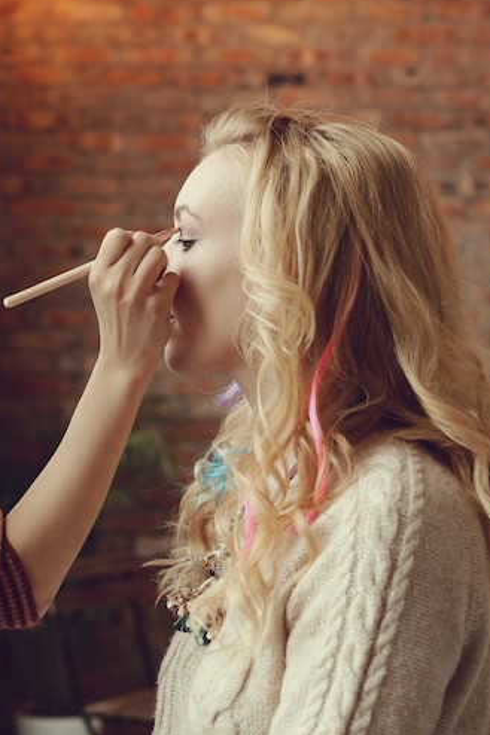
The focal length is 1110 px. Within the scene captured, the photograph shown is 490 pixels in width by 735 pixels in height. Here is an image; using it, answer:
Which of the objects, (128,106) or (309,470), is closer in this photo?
(309,470)

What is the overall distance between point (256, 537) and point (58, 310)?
2532mm

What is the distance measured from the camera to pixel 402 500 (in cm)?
92

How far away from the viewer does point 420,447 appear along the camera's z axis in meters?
1.02

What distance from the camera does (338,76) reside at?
11.0 feet

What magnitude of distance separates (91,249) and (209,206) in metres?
2.36

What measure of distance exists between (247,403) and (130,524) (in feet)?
7.23

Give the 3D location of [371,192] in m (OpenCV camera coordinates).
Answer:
(0.12, -0.17, 1.07)

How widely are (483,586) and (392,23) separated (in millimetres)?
2699

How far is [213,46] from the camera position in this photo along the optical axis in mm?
3382

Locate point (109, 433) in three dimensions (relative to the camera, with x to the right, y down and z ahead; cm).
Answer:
(-13, 6, 106)

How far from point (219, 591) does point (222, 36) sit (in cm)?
262

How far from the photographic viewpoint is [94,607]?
320cm

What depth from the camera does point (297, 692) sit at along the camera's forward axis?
2.94ft

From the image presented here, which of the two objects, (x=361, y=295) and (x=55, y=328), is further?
(x=55, y=328)

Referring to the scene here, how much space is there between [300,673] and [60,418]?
2559mm

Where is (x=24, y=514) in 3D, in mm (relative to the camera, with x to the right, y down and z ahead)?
(-209, 139, 1053)

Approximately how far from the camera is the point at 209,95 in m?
3.40

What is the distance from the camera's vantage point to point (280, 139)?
1.11m

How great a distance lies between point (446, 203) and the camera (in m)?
3.37

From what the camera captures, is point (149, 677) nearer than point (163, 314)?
No
